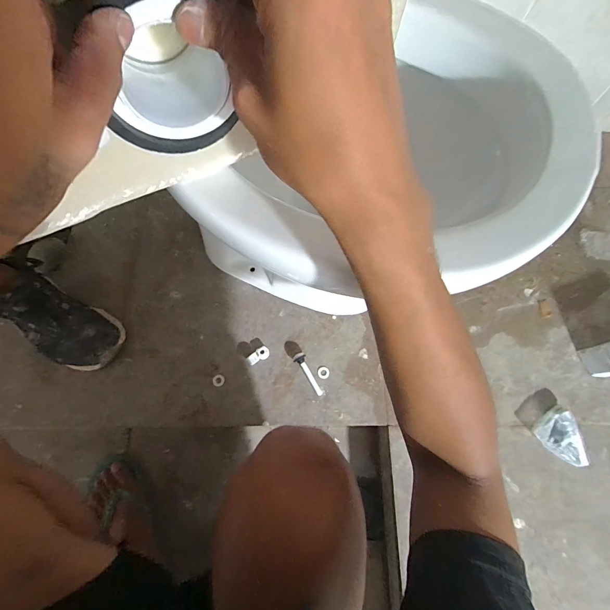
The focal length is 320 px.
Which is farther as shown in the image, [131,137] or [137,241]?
[137,241]

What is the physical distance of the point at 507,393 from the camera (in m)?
0.563

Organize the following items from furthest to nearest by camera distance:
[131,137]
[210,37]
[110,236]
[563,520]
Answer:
[110,236] → [563,520] → [131,137] → [210,37]

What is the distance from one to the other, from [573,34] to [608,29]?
5.5cm

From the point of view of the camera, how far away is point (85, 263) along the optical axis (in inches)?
24.88

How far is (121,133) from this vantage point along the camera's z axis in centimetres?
17.9

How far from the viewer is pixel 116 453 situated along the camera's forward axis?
2.032 feet

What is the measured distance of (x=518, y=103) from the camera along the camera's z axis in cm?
31.3

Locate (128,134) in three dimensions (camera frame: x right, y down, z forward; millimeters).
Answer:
(-101, -98, 181)

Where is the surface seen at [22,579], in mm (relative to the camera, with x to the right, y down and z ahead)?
(-265, 257, 296)

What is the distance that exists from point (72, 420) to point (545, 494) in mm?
812

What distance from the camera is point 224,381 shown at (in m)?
0.575

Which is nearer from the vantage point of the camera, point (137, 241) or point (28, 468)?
point (28, 468)

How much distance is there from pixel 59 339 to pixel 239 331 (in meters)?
0.310

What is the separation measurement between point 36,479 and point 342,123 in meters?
0.435

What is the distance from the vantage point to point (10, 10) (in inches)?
3.46

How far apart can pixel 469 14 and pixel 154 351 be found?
2.126 feet

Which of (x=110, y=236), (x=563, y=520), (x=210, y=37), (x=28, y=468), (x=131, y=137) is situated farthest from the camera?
(x=110, y=236)

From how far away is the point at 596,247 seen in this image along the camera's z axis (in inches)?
25.47

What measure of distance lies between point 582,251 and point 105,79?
2.693 feet

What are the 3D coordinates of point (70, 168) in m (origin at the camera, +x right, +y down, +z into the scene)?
(-0.092, -0.053, 0.123)

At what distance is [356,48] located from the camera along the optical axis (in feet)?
0.365

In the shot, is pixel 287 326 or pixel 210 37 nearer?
pixel 210 37
